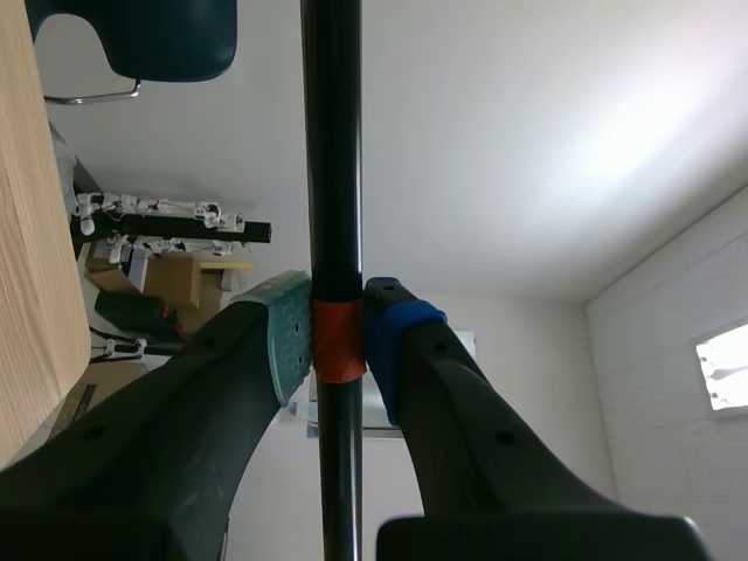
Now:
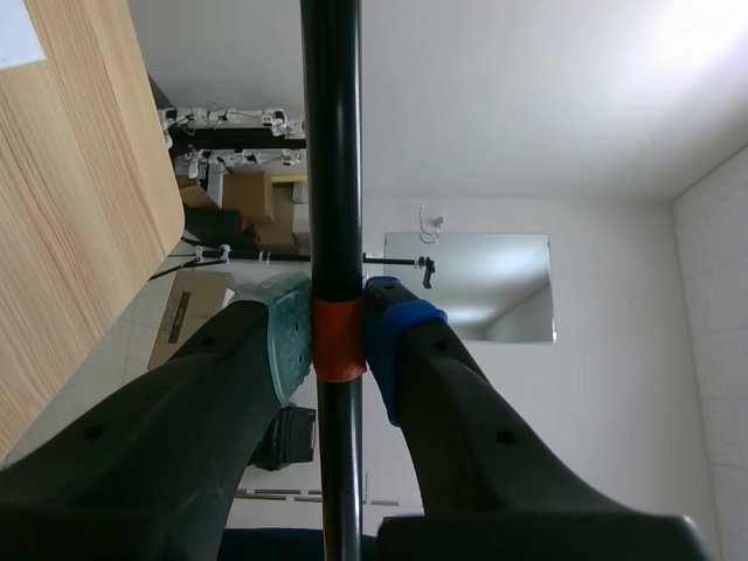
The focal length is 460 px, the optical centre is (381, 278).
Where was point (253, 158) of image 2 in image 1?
[181, 246]
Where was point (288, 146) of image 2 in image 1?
[219, 238]
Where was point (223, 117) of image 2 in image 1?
[154, 206]
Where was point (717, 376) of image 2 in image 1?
[632, 476]
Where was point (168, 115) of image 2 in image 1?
[94, 200]
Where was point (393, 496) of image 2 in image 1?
out of view
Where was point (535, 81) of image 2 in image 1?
[463, 194]
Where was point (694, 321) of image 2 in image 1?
[610, 420]
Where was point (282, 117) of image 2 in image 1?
[216, 211]
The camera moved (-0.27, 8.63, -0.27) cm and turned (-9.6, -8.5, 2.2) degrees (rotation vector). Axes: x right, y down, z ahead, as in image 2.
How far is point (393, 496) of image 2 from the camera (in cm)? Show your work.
Match in image 1: out of view, so can't triangulate
Depth by eye ≈ 223.3 cm
